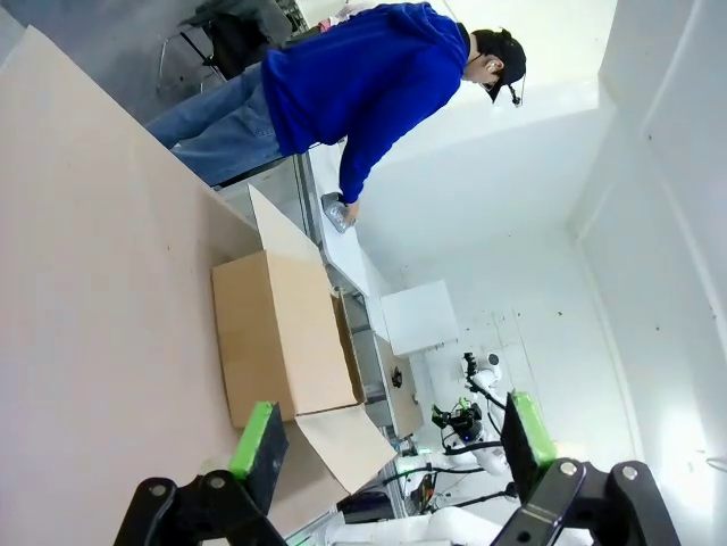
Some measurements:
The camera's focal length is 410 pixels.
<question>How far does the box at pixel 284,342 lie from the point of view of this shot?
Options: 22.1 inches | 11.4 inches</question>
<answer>22.1 inches</answer>
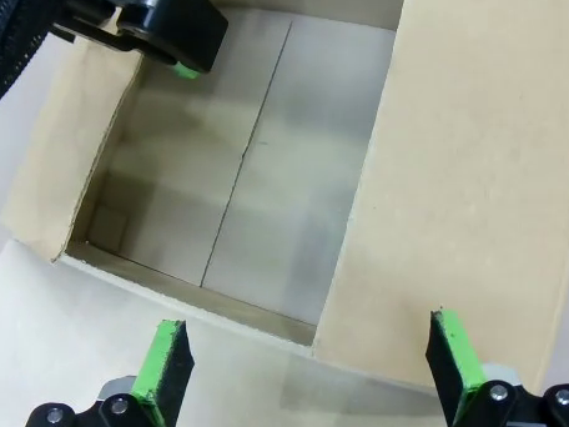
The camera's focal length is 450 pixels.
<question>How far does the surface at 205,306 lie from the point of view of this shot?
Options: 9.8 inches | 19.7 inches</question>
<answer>9.8 inches</answer>
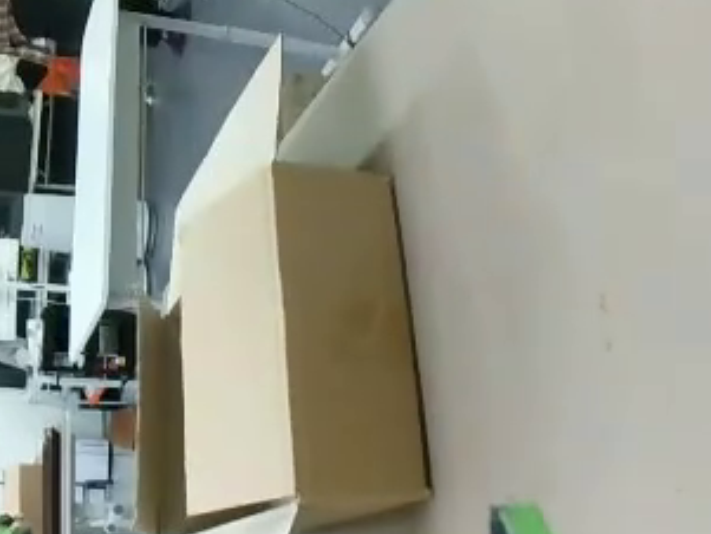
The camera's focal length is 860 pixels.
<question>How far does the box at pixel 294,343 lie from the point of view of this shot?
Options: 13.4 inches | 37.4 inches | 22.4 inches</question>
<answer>22.4 inches</answer>
